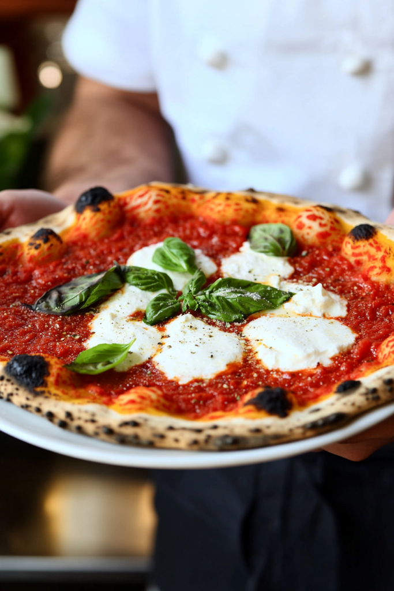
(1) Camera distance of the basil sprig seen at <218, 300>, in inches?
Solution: Roughly 25.1in from the viewpoint.
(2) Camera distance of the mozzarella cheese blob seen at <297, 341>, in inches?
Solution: Roughly 23.6in from the viewpoint.
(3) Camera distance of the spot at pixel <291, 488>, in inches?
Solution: Roughly 29.6in from the viewpoint.
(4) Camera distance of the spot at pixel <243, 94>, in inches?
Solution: Roughly 33.5in from the viewpoint.
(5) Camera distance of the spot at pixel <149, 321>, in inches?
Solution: Roughly 24.8in from the viewpoint.
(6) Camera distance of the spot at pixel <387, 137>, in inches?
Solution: Roughly 32.0in from the viewpoint.
